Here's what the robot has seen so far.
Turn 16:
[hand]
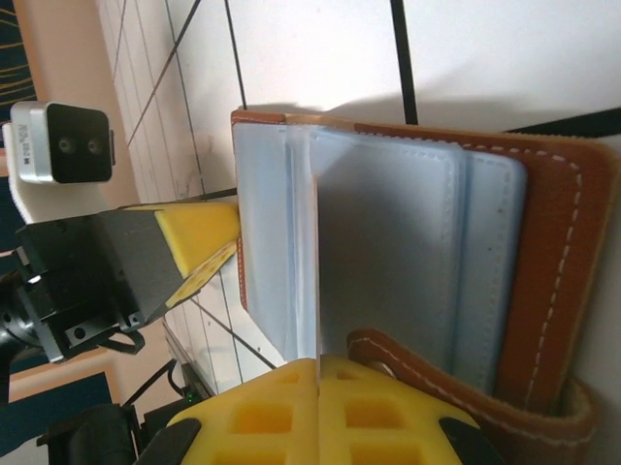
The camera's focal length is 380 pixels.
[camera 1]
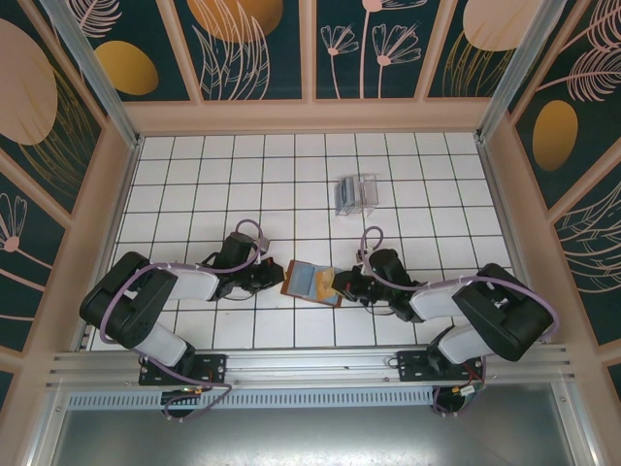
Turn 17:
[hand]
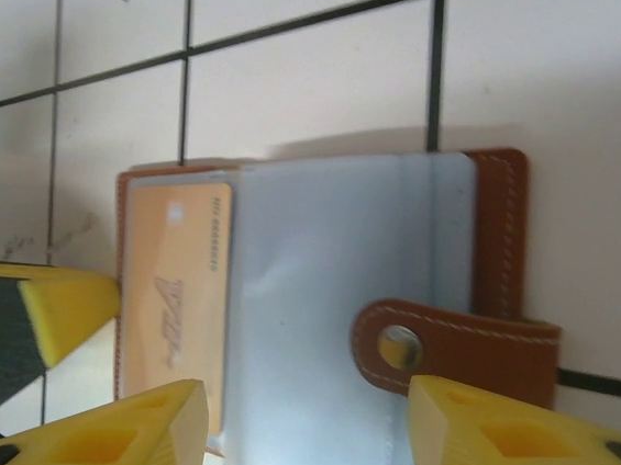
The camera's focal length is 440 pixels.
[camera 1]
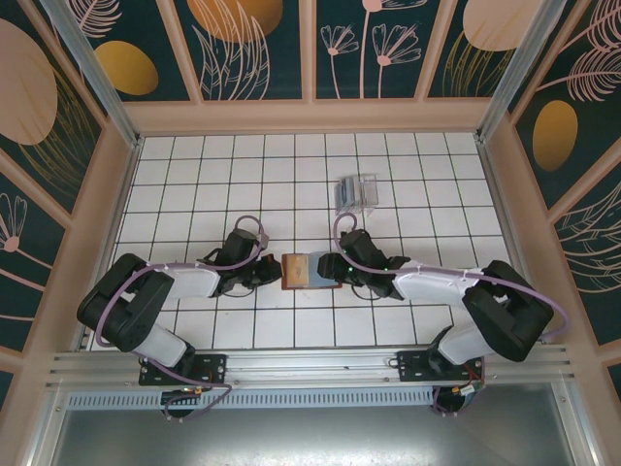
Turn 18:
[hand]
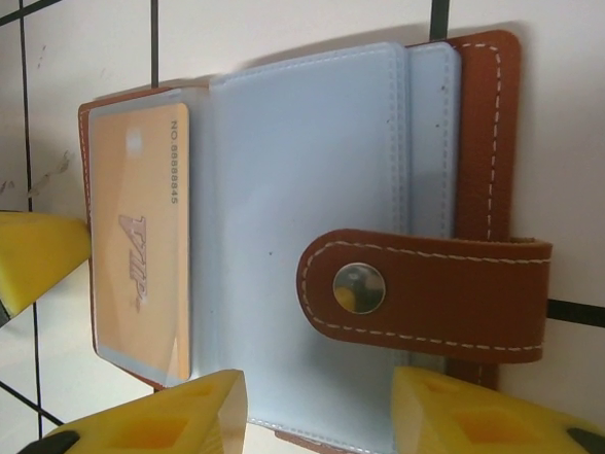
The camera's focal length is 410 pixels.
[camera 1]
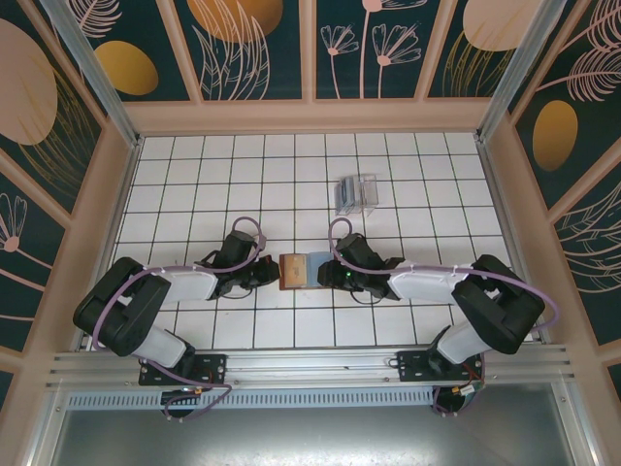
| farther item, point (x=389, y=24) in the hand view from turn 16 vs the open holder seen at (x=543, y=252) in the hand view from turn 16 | Point (x=389, y=24) in the hand view from turn 16. |
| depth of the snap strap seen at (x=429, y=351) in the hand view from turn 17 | 10.0 cm. |
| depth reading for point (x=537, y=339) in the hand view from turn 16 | 6.5 cm. |
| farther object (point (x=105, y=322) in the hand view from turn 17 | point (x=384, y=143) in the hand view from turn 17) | Point (x=105, y=322) in the hand view from turn 17. |
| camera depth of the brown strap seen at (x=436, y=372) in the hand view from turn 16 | 7.2 cm. |
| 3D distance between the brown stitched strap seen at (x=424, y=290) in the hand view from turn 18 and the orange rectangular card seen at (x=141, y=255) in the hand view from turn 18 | 9.9 cm. |
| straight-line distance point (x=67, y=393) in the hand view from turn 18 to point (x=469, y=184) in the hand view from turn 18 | 21.0 cm. |
